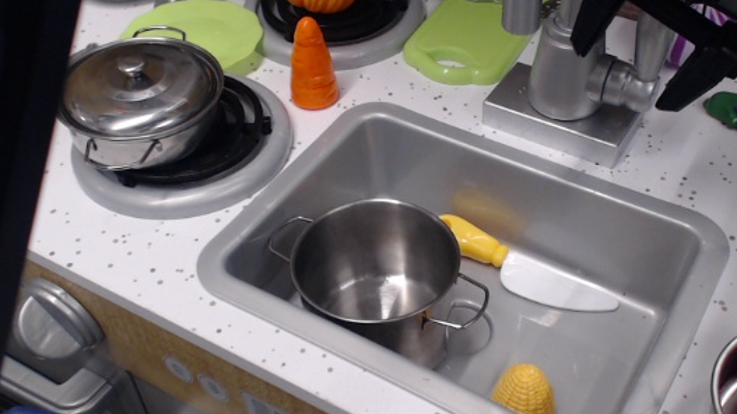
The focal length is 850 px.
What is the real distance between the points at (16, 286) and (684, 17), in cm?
33.4
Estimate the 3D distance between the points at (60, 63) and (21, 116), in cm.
1.2
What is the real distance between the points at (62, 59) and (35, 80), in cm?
0.6
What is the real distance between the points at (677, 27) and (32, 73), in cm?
33.4
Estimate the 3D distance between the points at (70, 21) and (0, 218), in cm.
4.0
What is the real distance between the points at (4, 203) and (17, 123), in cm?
1.7
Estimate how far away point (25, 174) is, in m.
0.157
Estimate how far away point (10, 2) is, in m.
0.138
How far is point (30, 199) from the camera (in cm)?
16.1
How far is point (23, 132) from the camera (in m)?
0.152
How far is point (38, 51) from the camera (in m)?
0.146
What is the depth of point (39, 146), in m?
0.156
